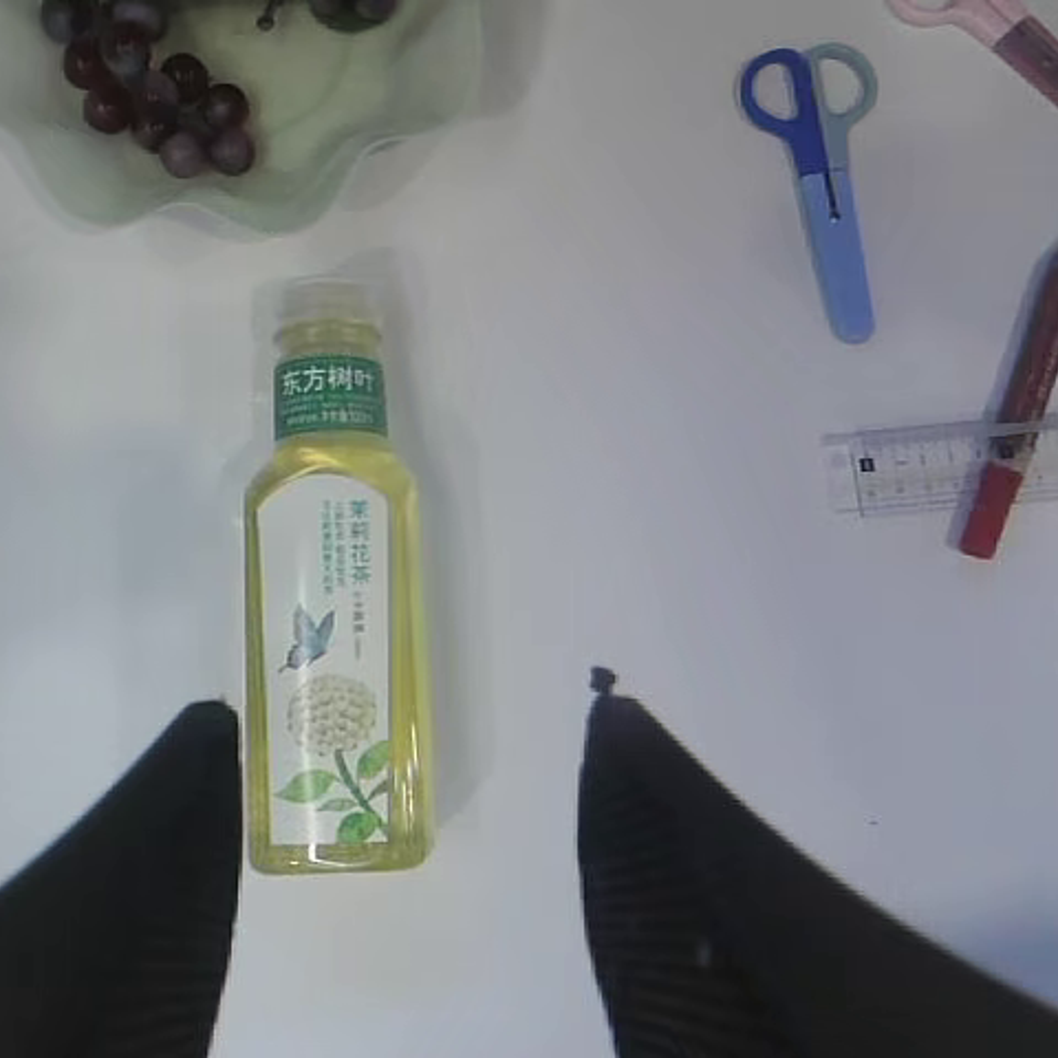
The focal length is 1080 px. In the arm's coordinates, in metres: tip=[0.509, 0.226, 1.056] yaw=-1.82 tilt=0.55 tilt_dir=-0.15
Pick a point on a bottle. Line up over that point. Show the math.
Bottle: at (336, 622)
Going straight down, the gripper lands at: (442, 716)
Error right in the image ≈ -0.034 m
Error up in the image ≈ 0.032 m
Image right, in the arm's axes = (cos(yaw), sin(yaw)) = (cos(-1.82), sin(-1.82)) = (-0.247, -0.969)
Image up, in the arm's axes = (-sin(yaw), cos(yaw)) = (0.969, -0.247)
Move = error right × image right + error up × image up = -0.034 × (-0.247, -0.969) + 0.032 × (0.969, -0.247) = (0.039, 0.025) m
New position = tip + move = (0.509, 0.226) + (0.039, 0.025) = (0.548, 0.251) m
Distance to move = √(0.039² + 0.025²) = 0.046 m
Already lined up (within 0.02 m)? 0.046 ≥ 0.02, so no
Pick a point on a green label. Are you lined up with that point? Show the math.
Green label: at (322, 391)
Going straight down, the gripper lands at: (442, 716)
Error right in the image ≈ -0.041 m
Error up in the image ≈ 0.113 m
Image right, in the arm's axes = (cos(yaw), sin(yaw)) = (cos(-1.82), sin(-1.82)) = (-0.247, -0.969)
Image up, in the arm's axes = (-sin(yaw), cos(yaw)) = (0.969, -0.247)
Move = error right × image right + error up × image up = -0.041 × (-0.247, -0.969) + 0.113 × (0.969, -0.247) = (0.120, 0.012) m
New position = tip + move = (0.509, 0.226) + (0.120, 0.012) = (0.629, 0.238) m
Distance to move = √(0.120² + 0.012²) = 0.121 m
Lined up (within 0.02 m)? 0.121 ≥ 0.02, so no
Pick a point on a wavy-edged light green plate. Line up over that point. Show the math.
Wavy-edged light green plate: at (336, 98)
Going straight down, the gripper lands at: (442, 716)
Error right in the image ≈ -0.044 m
Error up in the image ≈ 0.252 m
Image right, in the arm's axes = (cos(yaw), sin(yaw)) = (cos(-1.82), sin(-1.82)) = (-0.247, -0.969)
Image up, in the arm's axes = (-sin(yaw), cos(yaw)) = (0.969, -0.247)
Move = error right × image right + error up × image up = -0.044 × (-0.247, -0.969) + 0.252 × (0.969, -0.247) = (0.255, -0.020) m
New position = tip + move = (0.509, 0.226) + (0.255, -0.020) = (0.764, 0.206) m
Distance to move = √(0.255² + (-0.020)²) = 0.256 m
Already lined up (within 0.02 m)? 0.256 ≥ 0.02, so no
